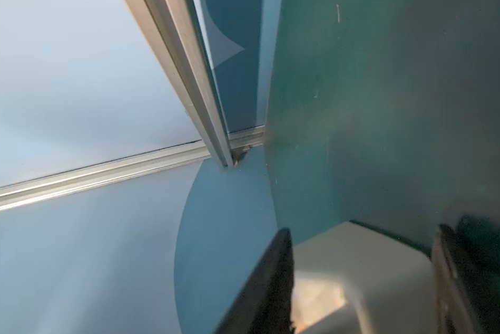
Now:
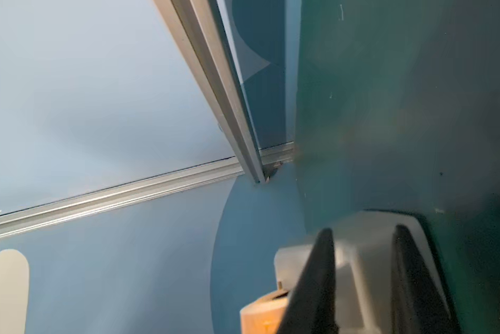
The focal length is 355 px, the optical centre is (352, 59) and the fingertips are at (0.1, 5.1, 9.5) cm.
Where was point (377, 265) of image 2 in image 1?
[389, 314]
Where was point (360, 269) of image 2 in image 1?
[367, 315]
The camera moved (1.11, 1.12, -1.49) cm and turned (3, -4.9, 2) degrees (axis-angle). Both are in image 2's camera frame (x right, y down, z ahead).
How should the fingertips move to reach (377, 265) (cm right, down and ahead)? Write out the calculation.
Same point in image 1: (389, 314)
Lens distortion: small
Corrected for the turn = (389, 314) rotated by (-3, 4.9, -2) degrees = (432, 345)
Disparity in y = 345 - 265 = 80 px
Pixels from centre = 345 - 59 = 286 px
Depth = (focal length * move down - pixels from centre * move ahead) / disparity = (355 * 1.12 - 286 * (-1.49)) / 80 = (397.6 - (-426.14)) / 80 = 823.74 / 80 = 10.3 cm
Right of the camera ≈ 0.7 cm
Down from the camera ≈ 5.6 cm
Offset = (right, down, depth) - fingertips = (0.7, 5.6, 10.3) - (0.1, 5.1, 9.5) = (0.6, 0.5, 0.8) cm
Between the fingers? yes
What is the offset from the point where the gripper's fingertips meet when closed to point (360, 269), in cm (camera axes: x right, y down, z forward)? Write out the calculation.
Same point in image 1: (367, 315)
Lens distortion: small
Corrected for the turn = (367, 315) rotated by (-3, 4.9, -2) degrees = (409, 346)
Disparity in y = 346 - 269 = 77 px
Pixels from centre = 346 - 59 = 287 px
Depth = (focal length * move down - pixels from centre * move ahead) / disparity = (355 * 1.12 - 287 * (-1.49)) / 77 = (397.6 - (-427.63)) / 77 = 825.23 / 77 = 10.7 cm
Right of the camera ≈ 0.2 cm
Down from the camera ≈ 5.9 cm
Offset = (right, down, depth) - fingertips = (0.2, 5.9, 10.7) - (0.1, 5.1, 9.5) = (0.1, 0.8, 1.2) cm
Between the fingers? maybe
